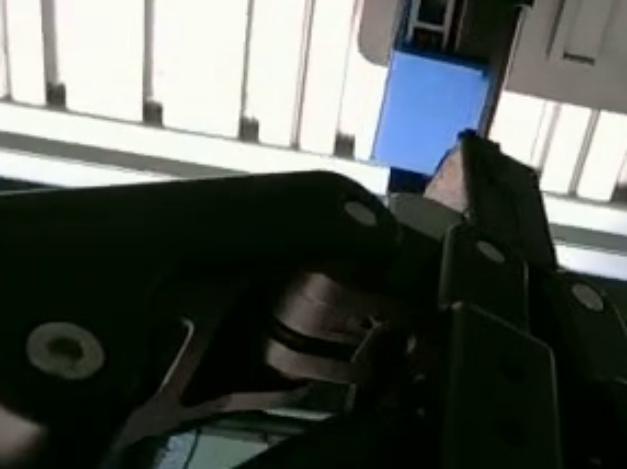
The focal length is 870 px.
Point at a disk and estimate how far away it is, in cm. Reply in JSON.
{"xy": [430, 95], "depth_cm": 18.1}
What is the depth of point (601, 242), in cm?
38.4
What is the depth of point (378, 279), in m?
0.111
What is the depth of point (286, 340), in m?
0.110
